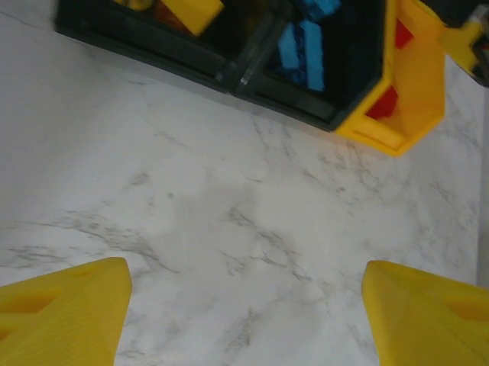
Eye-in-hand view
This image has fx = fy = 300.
Prompt: Which is in closer range of the fingertips, the yellow-orange bin at (416, 85) or the black bins at (191, 68)?
a. the yellow-orange bin b. the black bins
Response: b

